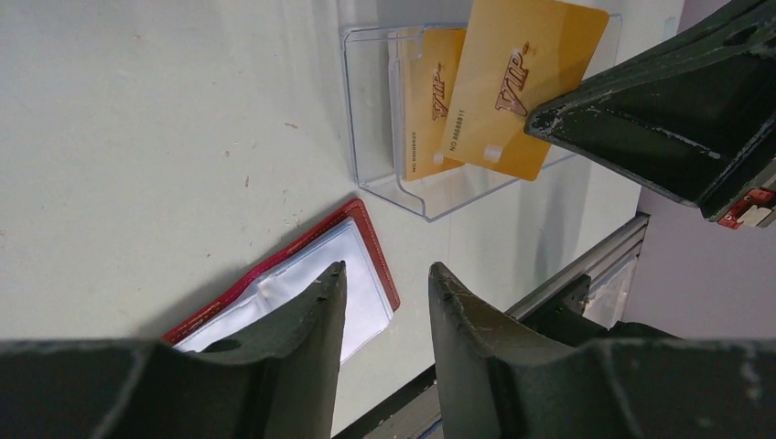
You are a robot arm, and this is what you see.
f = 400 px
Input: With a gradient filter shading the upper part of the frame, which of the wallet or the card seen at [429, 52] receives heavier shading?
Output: the card
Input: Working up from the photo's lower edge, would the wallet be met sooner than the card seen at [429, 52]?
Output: yes
